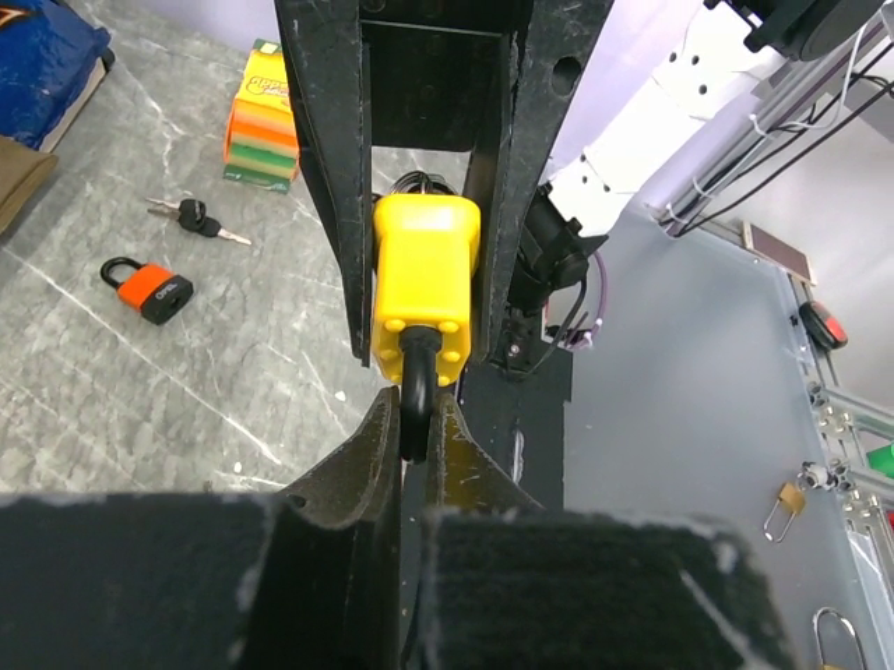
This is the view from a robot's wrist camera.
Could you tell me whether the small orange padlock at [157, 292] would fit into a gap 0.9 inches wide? No
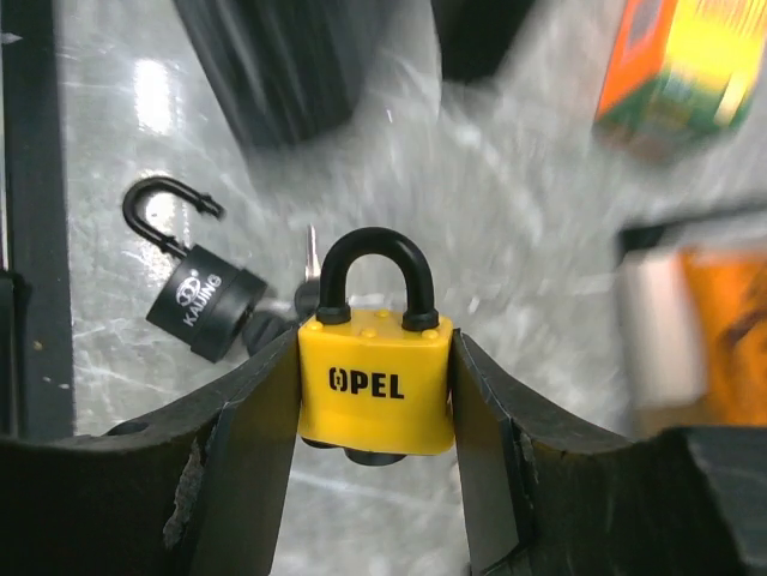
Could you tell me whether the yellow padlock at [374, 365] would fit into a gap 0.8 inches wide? No
